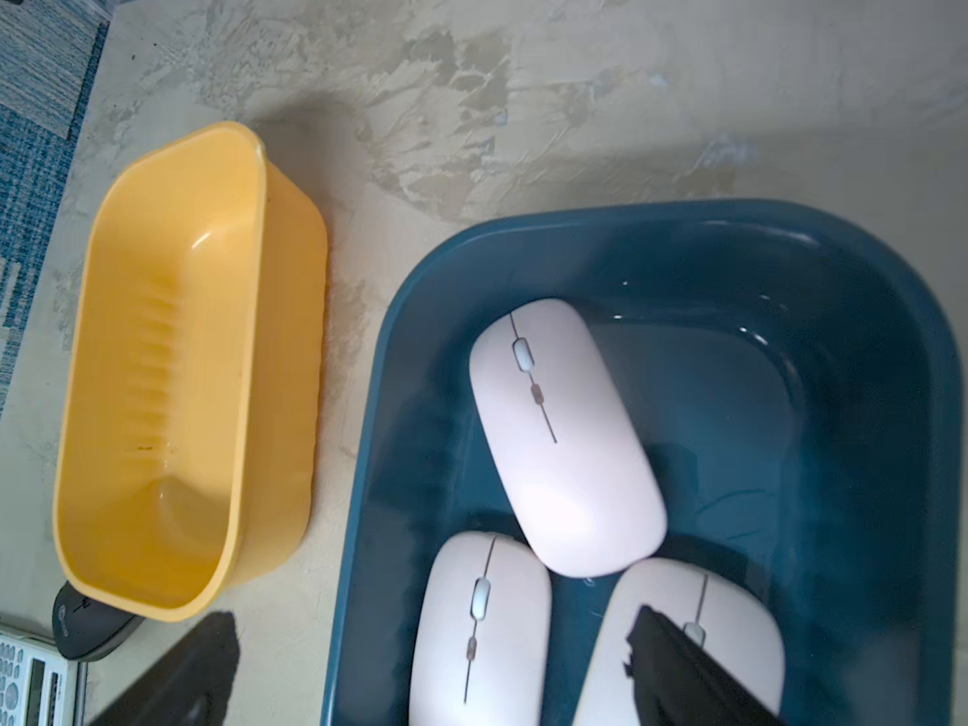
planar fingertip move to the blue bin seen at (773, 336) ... Right: 131 mm and up: 30 mm
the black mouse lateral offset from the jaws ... Left: 236 mm
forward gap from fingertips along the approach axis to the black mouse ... 145 mm
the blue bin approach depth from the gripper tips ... 103 mm
